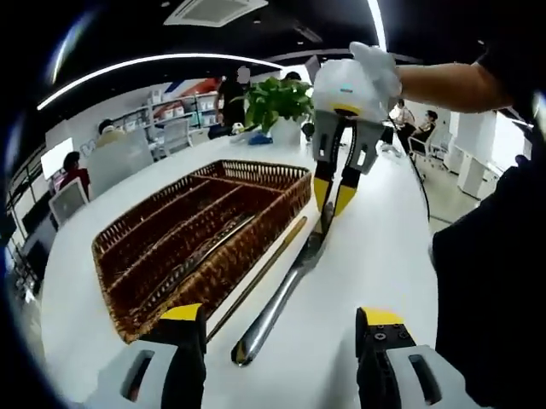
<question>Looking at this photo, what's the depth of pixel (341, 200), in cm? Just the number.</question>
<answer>22.0</answer>
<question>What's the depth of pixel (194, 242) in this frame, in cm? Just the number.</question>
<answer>22.2</answer>
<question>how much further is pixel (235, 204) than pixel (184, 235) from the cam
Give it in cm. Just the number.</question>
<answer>7.3</answer>
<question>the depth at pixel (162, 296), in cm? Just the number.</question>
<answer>16.4</answer>
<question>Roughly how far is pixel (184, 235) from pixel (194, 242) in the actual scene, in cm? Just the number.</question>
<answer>2.0</answer>
